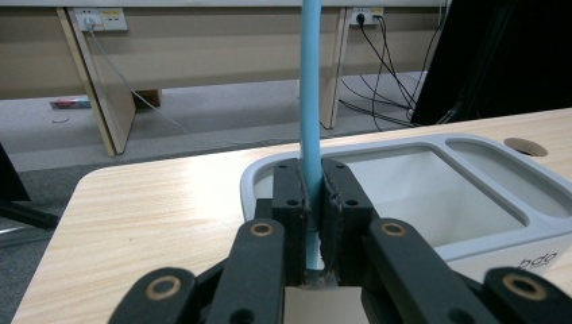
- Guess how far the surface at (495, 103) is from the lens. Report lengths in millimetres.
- Around 1250 millimetres.
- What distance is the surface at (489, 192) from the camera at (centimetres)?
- Somewhere near 13.6 centimetres.
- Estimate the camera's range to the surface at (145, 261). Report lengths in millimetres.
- Somewhere near 227 millimetres.
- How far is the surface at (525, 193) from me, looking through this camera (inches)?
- 5.8 inches or so.
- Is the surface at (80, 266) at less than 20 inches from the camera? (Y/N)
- Y
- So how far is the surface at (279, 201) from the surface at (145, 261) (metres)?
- Somewhere around 0.194 metres.
